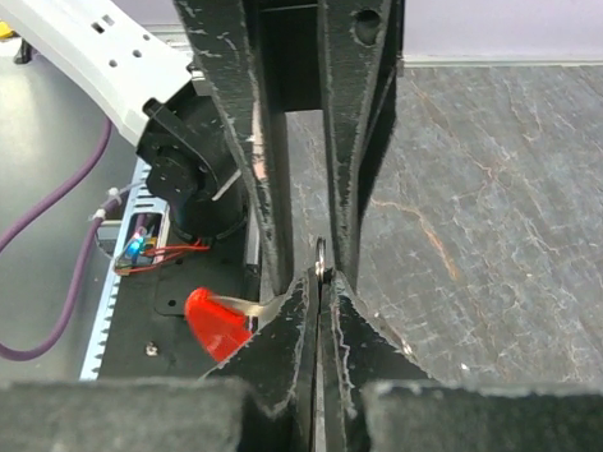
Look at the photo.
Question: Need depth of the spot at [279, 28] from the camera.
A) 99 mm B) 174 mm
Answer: B)

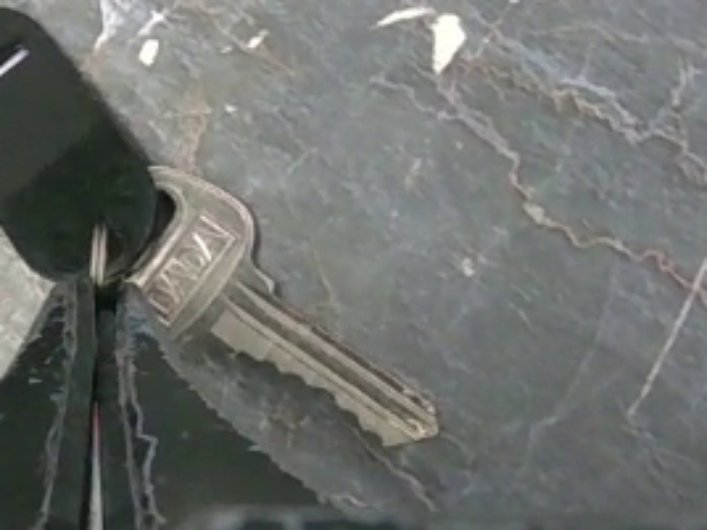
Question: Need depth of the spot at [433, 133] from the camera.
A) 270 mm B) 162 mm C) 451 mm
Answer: B)

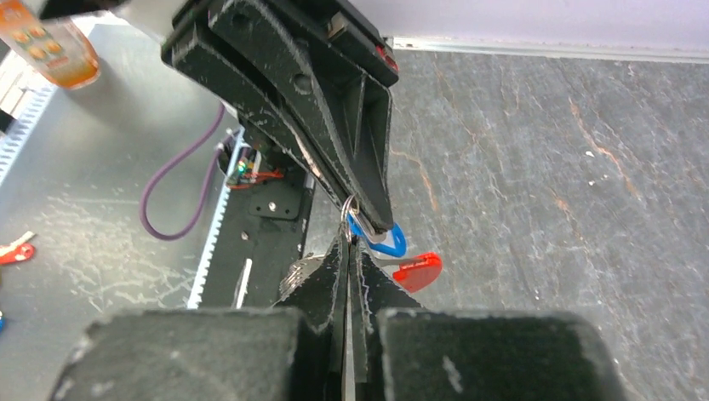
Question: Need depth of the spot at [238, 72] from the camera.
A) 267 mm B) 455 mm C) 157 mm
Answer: C)

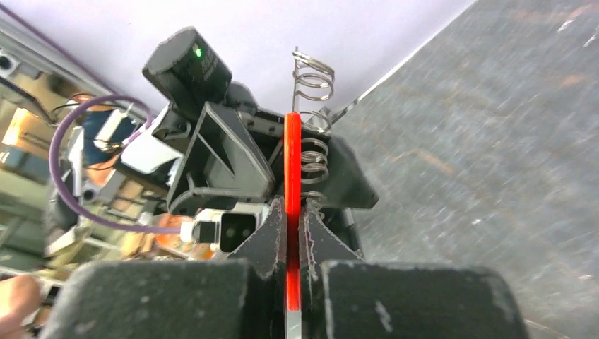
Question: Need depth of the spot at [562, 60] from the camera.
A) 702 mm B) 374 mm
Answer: B)

